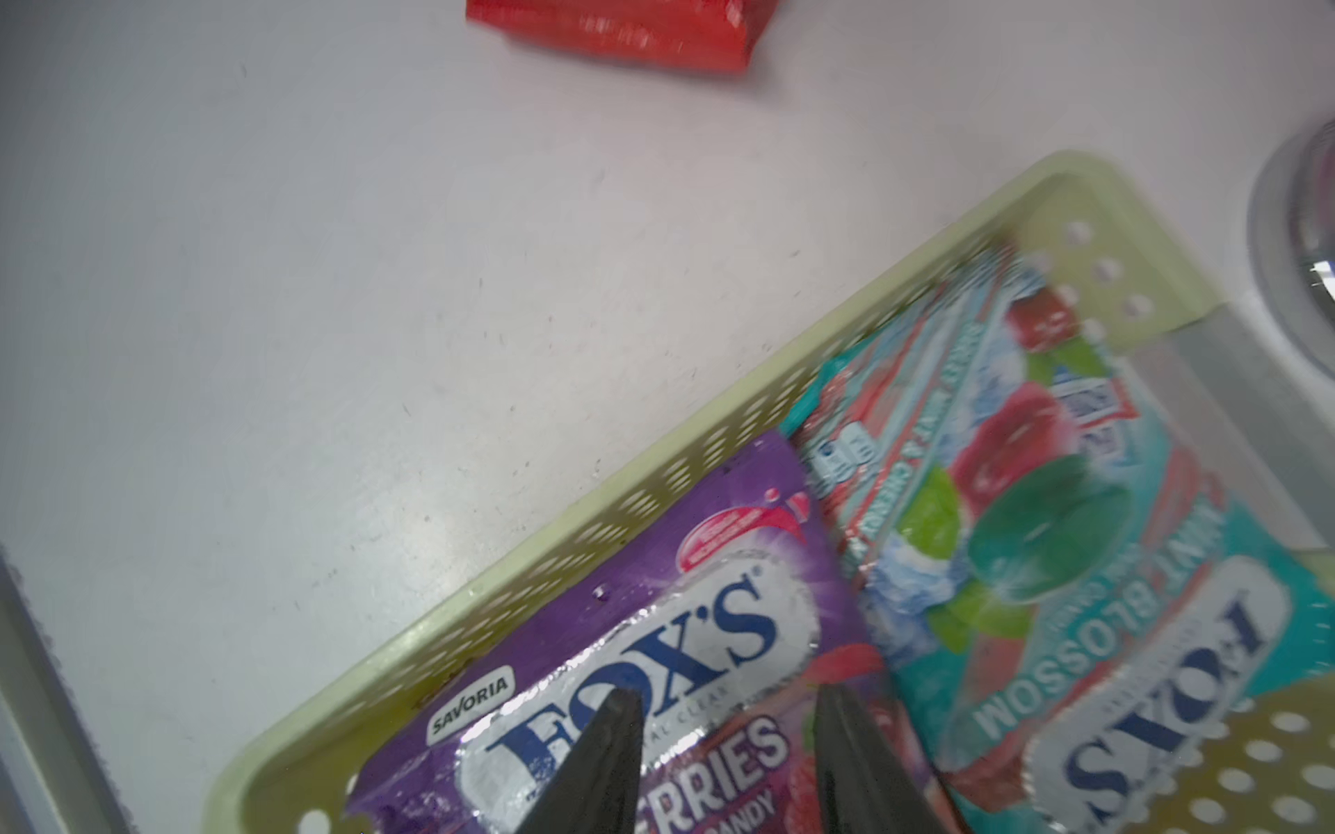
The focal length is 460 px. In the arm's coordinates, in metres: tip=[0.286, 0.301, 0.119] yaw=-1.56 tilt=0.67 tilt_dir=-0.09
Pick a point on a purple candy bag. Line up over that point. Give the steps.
Purple candy bag: at (716, 618)
Spot straight below the gripper: (706, 667)
Gap right in the picture ≈ 0.002 m
Gap up in the picture ≈ 0.011 m
Picture right, in the arm's axes = (cos(yaw), sin(yaw)) = (cos(-1.56), sin(-1.56)) = (0.011, -1.000)
Picture up, in the arm's axes = (-sin(yaw), cos(yaw)) = (1.000, 0.011)
Move = gap right * picture right + gap up * picture up = 0.002 * (0.011, -1.000) + 0.011 * (1.000, 0.011) = (0.011, -0.002) m
New position = tip + move = (0.286, 0.301) + (0.011, -0.002) = (0.297, 0.299) m
Length of the move = sqrt(0.011^2 + (-0.002)^2) = 0.011 m
Lined up already (within 0.02 m)? 0.011 < 0.02, so yes
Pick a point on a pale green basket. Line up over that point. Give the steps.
Pale green basket: at (1078, 221)
Spot straight below the gripper: (706, 667)
Gap right in the picture ≈ 0.111 m
Gap up in the picture ≈ 0.119 m
Picture right, in the arm's axes = (cos(yaw), sin(yaw)) = (cos(-1.56), sin(-1.56)) = (0.011, -1.000)
Picture up, in the arm's axes = (-sin(yaw), cos(yaw)) = (1.000, 0.011)
Move = gap right * picture right + gap up * picture up = 0.111 * (0.011, -1.000) + 0.119 * (1.000, 0.011) = (0.120, -0.110) m
New position = tip + move = (0.286, 0.301) + (0.120, -0.110) = (0.406, 0.191) m
Length of the move = sqrt(0.120^2 + (-0.110)^2) = 0.163 m
Lined up already (within 0.02 m)? 0.163 >= 0.02, so no
